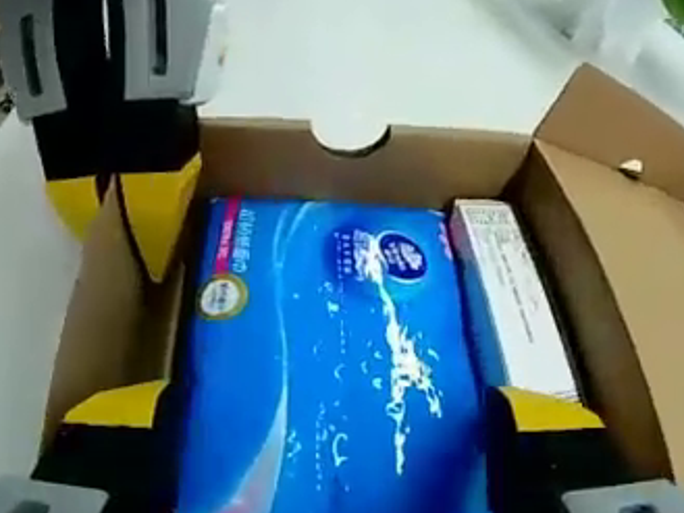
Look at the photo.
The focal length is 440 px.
**Find the distance between the surface at (x=161, y=414) and the camera.**
The camera is 9.0 cm from the surface at (x=161, y=414).

**Find the distance between the surface at (x=98, y=372) and the camera.**
The camera is 10.9 cm from the surface at (x=98, y=372).

**Find the distance between the surface at (x=535, y=192) and the camera.**
The camera is 15.9 cm from the surface at (x=535, y=192).

**Find the distance between the surface at (x=173, y=28) and the camera.**
The camera is 9.8 cm from the surface at (x=173, y=28).

**Find the distance between the surface at (x=260, y=59) and the camera.**
The camera is 33.4 cm from the surface at (x=260, y=59).

**Find the distance between the surface at (x=433, y=335) and the camera.**
The camera is 14.0 cm from the surface at (x=433, y=335).

**How far would I have to move to get from the surface at (x=98, y=372) to the surface at (x=535, y=192) in a straight line?**
The distance is about 16.4 cm.

